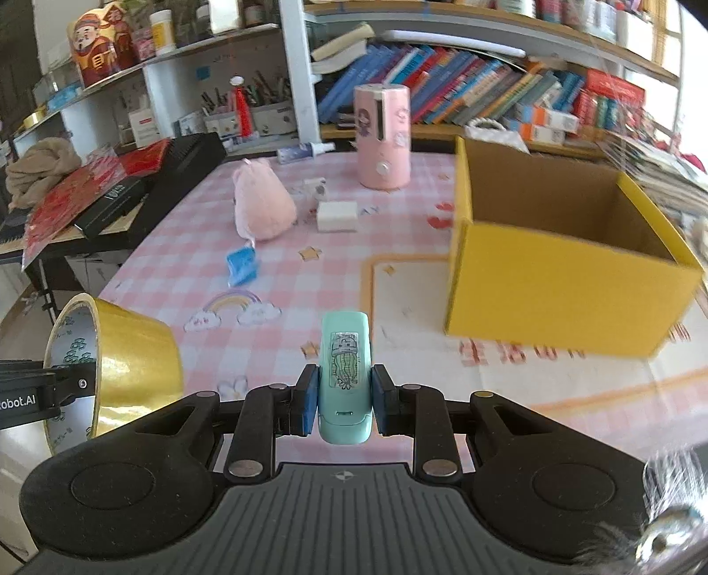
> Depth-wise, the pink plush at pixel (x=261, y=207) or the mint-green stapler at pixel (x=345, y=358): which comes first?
the mint-green stapler
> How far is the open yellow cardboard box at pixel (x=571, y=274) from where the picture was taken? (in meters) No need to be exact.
0.20 m
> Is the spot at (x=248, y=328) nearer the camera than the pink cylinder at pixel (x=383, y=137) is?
yes
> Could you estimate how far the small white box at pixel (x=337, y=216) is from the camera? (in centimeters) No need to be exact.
41 cm
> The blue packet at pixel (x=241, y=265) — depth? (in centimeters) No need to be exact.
36 cm
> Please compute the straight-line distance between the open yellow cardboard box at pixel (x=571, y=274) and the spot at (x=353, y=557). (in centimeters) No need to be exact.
24 cm
